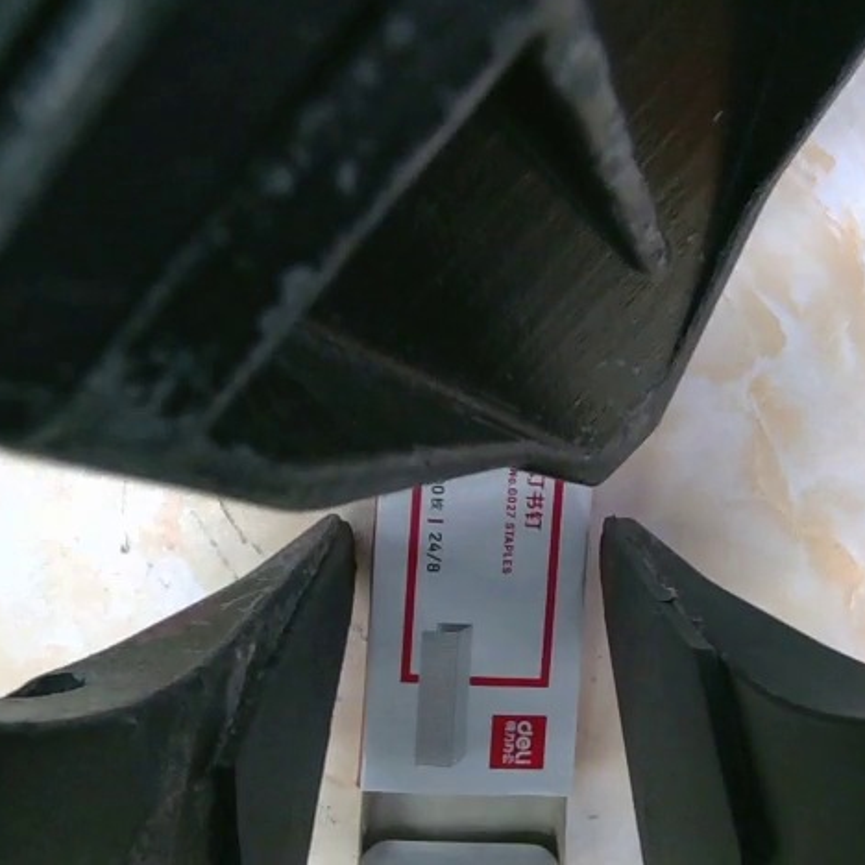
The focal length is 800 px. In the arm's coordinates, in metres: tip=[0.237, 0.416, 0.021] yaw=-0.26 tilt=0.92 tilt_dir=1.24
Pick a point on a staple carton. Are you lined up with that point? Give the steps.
Staple carton: at (485, 662)
Where the gripper would land if lowered straight down: (480, 536)
Offset right in the picture ≈ 0.001 m
Offset up in the picture ≈ -0.022 m
Picture right, in the arm's axes = (cos(yaw), sin(yaw)) = (cos(-0.26), sin(-0.26)) = (0.966, -0.257)
Picture up, in the arm's axes = (-sin(yaw), cos(yaw)) = (0.257, 0.966)
Move = offset right * picture right + offset up * picture up = 0.001 * (0.966, -0.257) + (-0.022) * (0.257, 0.966) = (-0.005, -0.022) m
Goal = tip + move = (0.237, 0.416) + (-0.005, -0.022) = (0.232, 0.394) m
Distance to move = sqrt((-0.005)^2 + (-0.022)^2) = 0.023 m
Lined up (within 0.02 m)? 0.023 >= 0.02, so no
